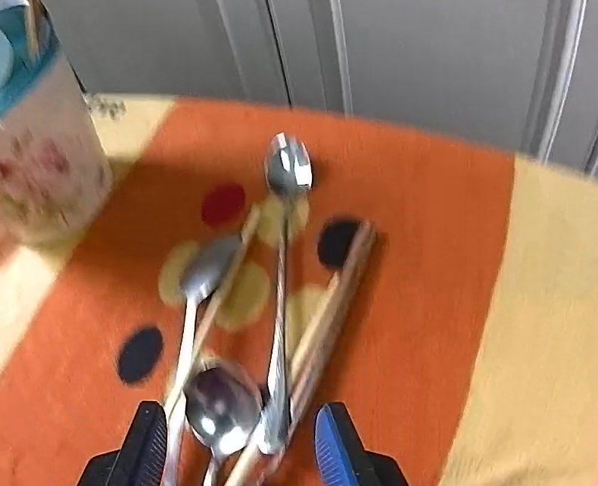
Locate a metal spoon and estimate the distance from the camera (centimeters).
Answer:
(207, 272), 25.1 centimeters

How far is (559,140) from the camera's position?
0.544m

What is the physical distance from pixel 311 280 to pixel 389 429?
0.297 feet

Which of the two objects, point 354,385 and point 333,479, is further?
point 354,385

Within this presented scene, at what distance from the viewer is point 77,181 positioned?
278 mm

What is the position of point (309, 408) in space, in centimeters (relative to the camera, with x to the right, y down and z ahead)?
(0.6, 7.8, 21.1)

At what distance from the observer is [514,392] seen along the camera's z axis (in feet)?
0.663

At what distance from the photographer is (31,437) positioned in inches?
8.45

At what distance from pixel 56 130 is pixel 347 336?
203 mm

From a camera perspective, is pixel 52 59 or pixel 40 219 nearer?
pixel 52 59

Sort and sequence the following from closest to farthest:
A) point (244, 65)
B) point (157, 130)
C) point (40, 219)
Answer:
point (40, 219) < point (157, 130) < point (244, 65)

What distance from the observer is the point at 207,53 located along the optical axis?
672 mm

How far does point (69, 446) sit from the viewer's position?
210 millimetres

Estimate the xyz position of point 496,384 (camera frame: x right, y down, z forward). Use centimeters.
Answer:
(9.8, 6.5, 20.6)

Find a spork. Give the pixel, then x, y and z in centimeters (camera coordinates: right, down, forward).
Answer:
(288, 169), at (-0.6, -4.6, 29.0)

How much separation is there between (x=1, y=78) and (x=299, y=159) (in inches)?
8.37

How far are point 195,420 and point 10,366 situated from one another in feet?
0.458

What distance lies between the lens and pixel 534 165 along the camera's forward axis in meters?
0.283

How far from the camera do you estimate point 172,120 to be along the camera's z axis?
0.357 metres
